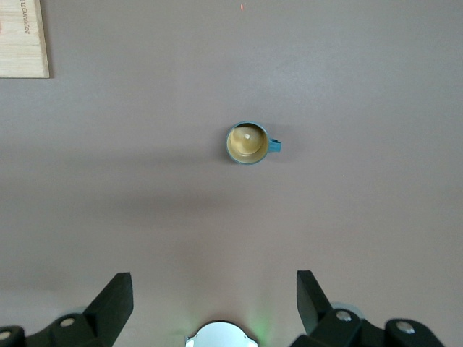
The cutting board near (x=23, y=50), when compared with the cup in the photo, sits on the left.
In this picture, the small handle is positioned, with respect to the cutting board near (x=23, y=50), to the right.
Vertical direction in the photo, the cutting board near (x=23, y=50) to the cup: down.
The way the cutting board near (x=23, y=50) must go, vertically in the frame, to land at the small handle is down.
